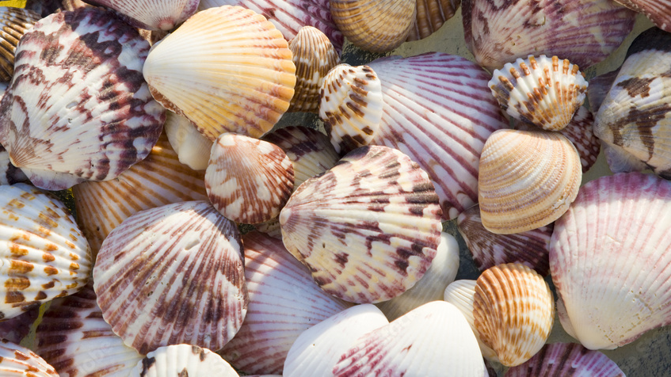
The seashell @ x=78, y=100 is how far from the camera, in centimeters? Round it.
19
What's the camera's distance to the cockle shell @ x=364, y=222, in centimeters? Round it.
19
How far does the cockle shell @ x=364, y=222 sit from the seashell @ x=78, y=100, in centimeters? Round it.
7
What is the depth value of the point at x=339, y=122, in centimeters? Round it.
20
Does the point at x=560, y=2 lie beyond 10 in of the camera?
No.
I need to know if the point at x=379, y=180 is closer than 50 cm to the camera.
Yes.
